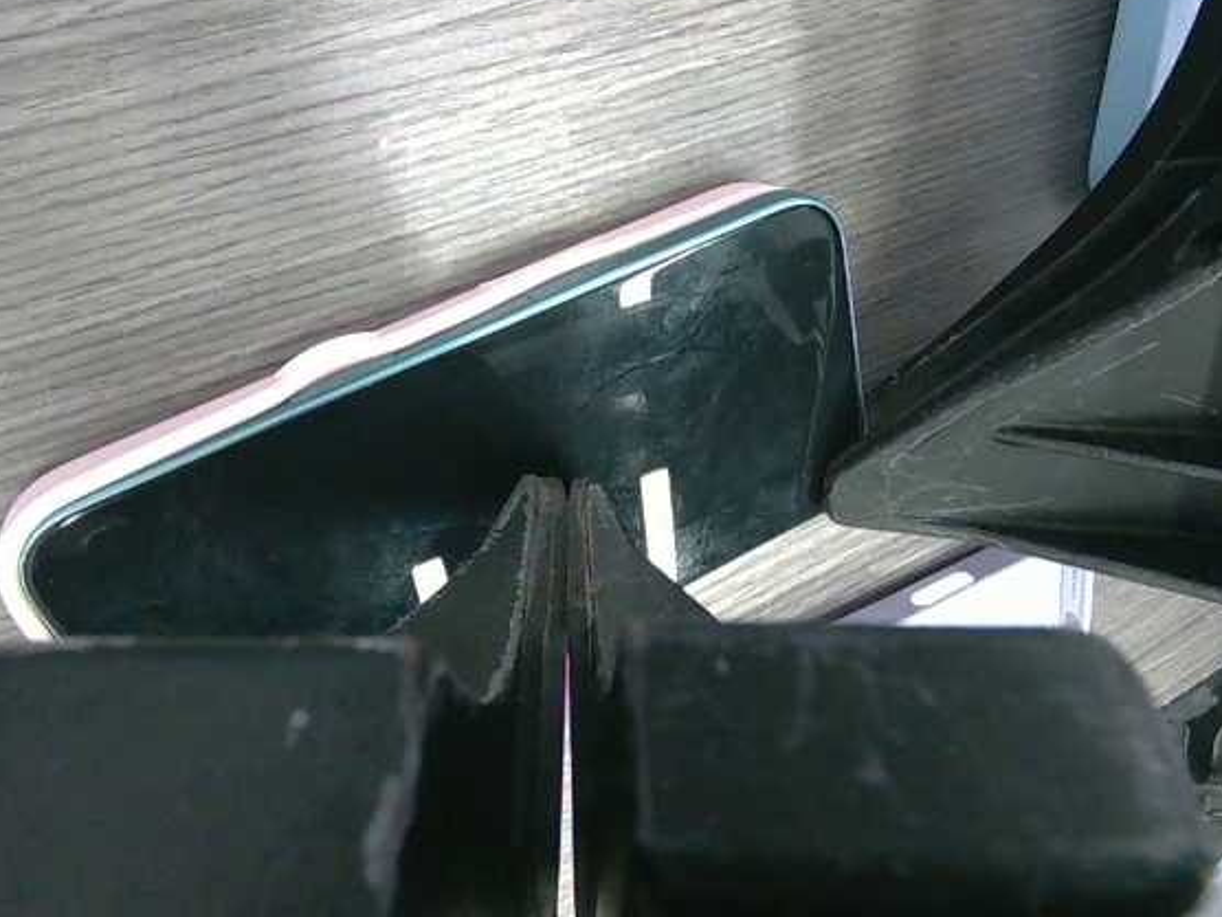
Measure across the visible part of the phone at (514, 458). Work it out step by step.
Real span ≈ 14.4 cm
Edge pixels: (64, 634), (852, 326)
Apparent span = √((852 - 64)² + (634 - 326)²) = 846 px
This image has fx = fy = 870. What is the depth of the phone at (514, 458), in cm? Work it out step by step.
Depth = focal length × real span / apparent span = 870 × 14.4 / 846 = 14.8 cm
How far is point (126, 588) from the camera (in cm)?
12.9
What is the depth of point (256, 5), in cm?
12.4
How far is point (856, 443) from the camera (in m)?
0.18
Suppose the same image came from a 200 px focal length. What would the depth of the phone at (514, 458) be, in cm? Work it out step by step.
Depth = focal length × real span / apparent span = 200 × 14.4 / 846 = 3.4 cm
